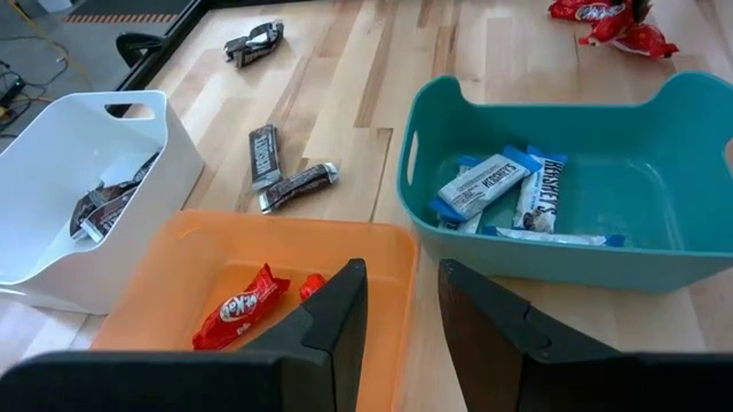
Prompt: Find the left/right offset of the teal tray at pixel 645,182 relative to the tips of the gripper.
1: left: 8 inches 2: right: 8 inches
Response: 2

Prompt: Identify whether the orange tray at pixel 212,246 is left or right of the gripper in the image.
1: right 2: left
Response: 2

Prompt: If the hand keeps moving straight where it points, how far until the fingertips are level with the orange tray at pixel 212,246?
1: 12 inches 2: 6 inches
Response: 2

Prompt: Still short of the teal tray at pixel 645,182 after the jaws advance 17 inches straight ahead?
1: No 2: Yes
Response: 1

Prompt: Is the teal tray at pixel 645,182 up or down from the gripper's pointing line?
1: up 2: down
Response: 2

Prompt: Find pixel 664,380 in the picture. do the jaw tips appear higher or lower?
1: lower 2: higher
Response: 2

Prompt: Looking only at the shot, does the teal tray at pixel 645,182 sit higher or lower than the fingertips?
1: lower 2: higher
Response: 2

